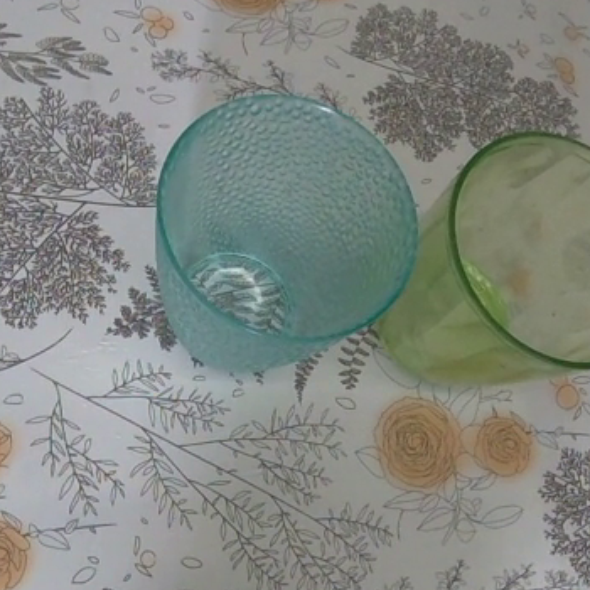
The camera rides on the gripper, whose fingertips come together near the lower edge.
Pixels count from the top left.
Q: What's the z-distance of the green cup at (540, 278) from the camera (millimetres)? Leave out the unit.
A: 274
Q: How far is the green cup at (540, 278) displaced sideways from the gripper fingers (millimetres)? Leave out the unit. Use signs: + is left.
A: -112
